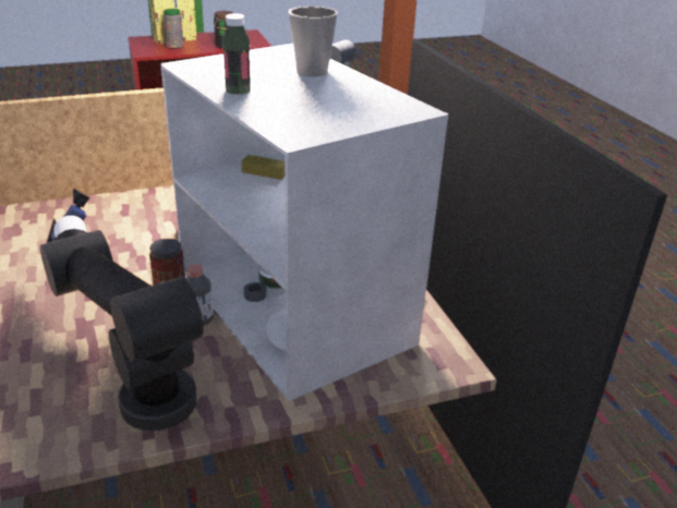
From the jar located at [166, 259], how far is the block located at [263, 167]? Report lengths in metres.
It's about 0.29m.
The block located at [263, 167] is how far from the camera? Report lengths in metres.
Estimated at 1.49m.
Please report the distance between the lens and the jar located at [166, 259]. Report lengths in metres.
Looks like 1.46m.
